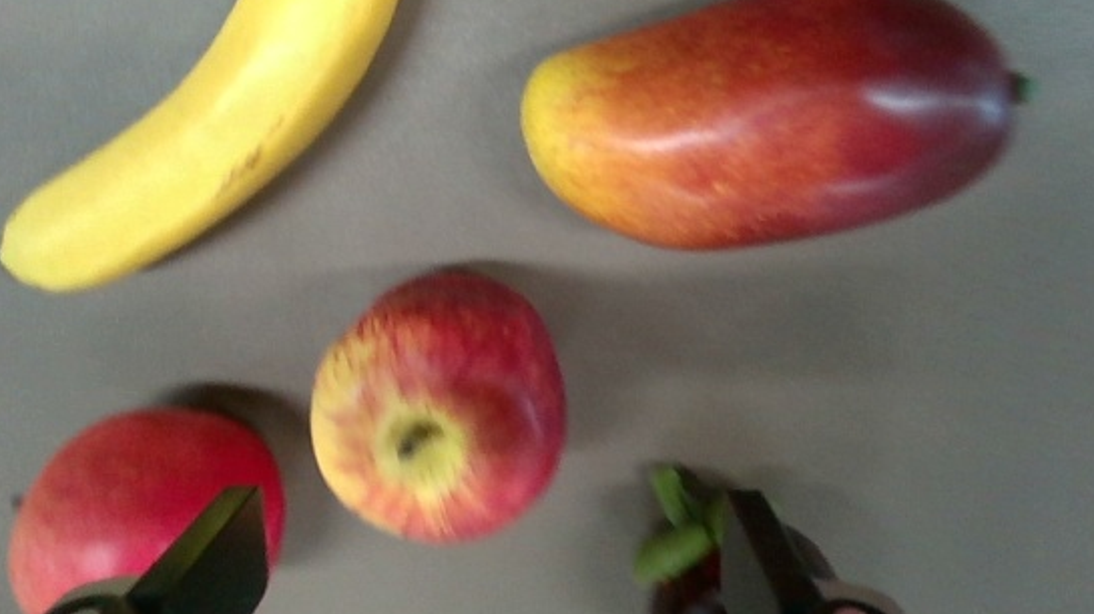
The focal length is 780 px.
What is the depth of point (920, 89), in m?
0.175
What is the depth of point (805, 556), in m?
0.230
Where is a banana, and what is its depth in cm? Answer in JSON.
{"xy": [310, 17], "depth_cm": 20.1}
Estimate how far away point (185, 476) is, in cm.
23.1
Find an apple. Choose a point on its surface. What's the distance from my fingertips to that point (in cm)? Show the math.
Where the fingertips would meet: at (493, 531), depth ≈ 16.4 cm
Apple: at (440, 408), depth ≈ 19.8 cm
Ahead = object depth − fingertip depth = 19.8 − 16.4 = 3.4 cm
Right of the fingertips ≈ -1.6 cm
Down from the fingertips ≈ -1.9 cm
Distance = √(ahead² + right² + down²) = √(3.4² + (-1.6)² + (-1.9)²) = 4.2 cm
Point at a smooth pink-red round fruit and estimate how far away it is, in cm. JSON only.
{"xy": [127, 484], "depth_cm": 22.5}
